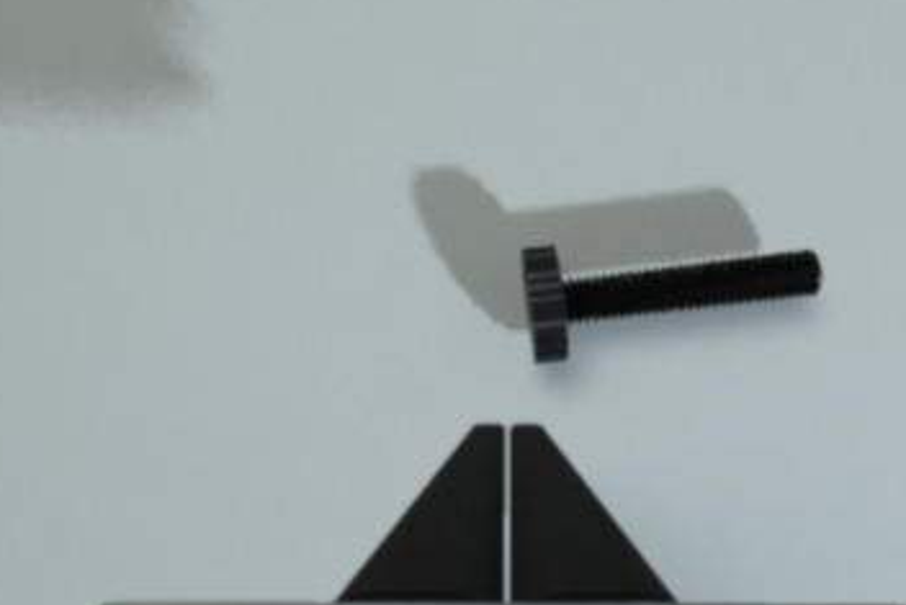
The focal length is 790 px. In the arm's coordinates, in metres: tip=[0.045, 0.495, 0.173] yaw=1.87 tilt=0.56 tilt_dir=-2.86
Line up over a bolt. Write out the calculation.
Bolt: at (652, 292)
Spot straight below the gripper: (505, 409)
Offset right in the picture ≈ 0.035 m
Offset up in the picture ≈ 0.029 m
Picture right, in the arm's axes = (cos(yaw), sin(yaw)) = (cos(1.87), sin(1.87)) = (-0.295, 0.956)
Picture up, in the arm's axes = (-sin(yaw), cos(yaw)) = (-0.956, -0.295)
Move = offset right · picture right + offset up · picture up = 0.035 · (-0.295, 0.956) + 0.029 · (-0.956, -0.295) = (-0.038, 0.025) m
Target = tip + move = (0.045, 0.495) + (-0.038, 0.025) = (0.007, 0.520) m
Length of the move = √((-0.038)² + 0.025²) = 0.045 m
Lined up before moving (within 0.02 m)? 0.045 ≥ 0.02, so no
